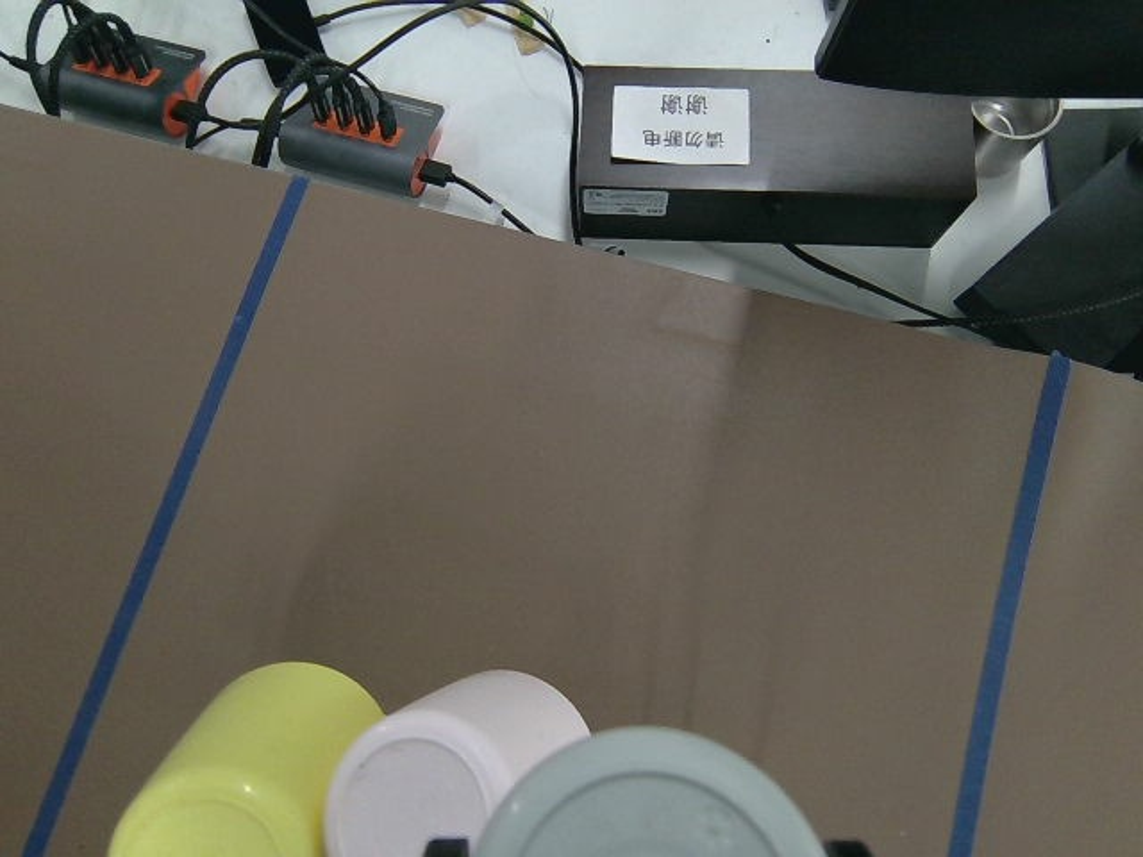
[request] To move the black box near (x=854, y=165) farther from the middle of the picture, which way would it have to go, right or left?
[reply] Right
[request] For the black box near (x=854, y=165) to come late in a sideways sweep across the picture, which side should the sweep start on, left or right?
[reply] Left
